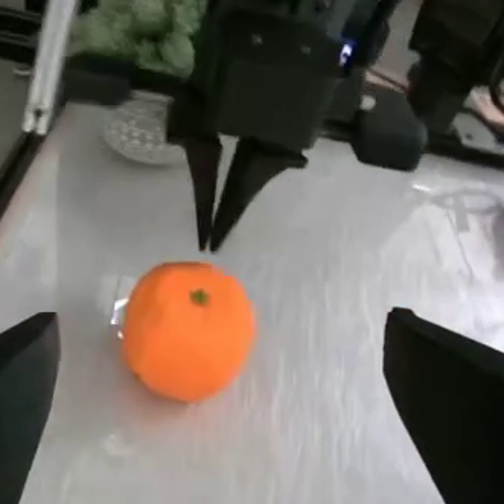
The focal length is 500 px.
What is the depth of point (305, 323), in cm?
32.7
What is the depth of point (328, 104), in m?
0.197
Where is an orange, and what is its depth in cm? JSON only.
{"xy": [189, 320], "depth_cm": 24.6}
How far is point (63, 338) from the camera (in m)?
0.284
